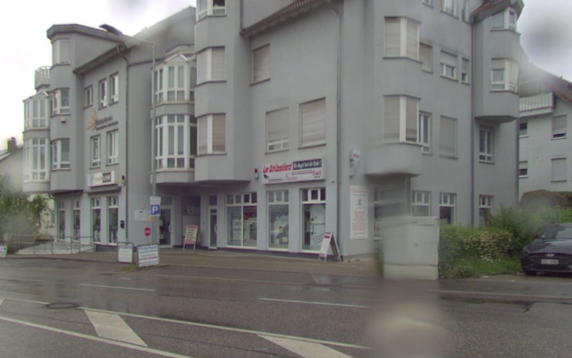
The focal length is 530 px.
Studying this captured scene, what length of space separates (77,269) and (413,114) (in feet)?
47.1

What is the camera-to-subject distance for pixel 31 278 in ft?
55.8

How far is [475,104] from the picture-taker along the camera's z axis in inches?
1006

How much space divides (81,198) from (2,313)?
20962 mm

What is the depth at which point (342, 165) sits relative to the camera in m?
19.3

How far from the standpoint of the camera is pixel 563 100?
3639cm

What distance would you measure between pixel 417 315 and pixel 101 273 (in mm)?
11189

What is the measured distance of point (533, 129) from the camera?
3818 centimetres

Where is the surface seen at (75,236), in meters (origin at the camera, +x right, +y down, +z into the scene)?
(-12.27, 3.19, 29.79)

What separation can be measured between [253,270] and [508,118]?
48.2 feet

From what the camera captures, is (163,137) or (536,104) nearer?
(163,137)

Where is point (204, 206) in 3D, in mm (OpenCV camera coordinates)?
(-4018, 1294, 25640)

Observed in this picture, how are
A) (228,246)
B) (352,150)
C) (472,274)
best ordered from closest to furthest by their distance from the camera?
(472,274), (352,150), (228,246)

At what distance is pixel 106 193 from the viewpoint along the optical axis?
25.9 metres

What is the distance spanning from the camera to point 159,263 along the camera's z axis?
18.6 metres

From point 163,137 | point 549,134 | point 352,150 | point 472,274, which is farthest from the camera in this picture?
point 549,134

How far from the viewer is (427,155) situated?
2314 centimetres

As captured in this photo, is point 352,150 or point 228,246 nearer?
point 352,150

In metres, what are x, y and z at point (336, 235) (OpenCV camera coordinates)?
(1.78, 1.98, 19.24)

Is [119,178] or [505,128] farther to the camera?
[505,128]

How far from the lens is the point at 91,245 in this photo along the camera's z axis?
1105 inches

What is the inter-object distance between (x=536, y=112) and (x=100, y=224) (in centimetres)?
2919

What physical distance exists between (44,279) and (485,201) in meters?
20.4
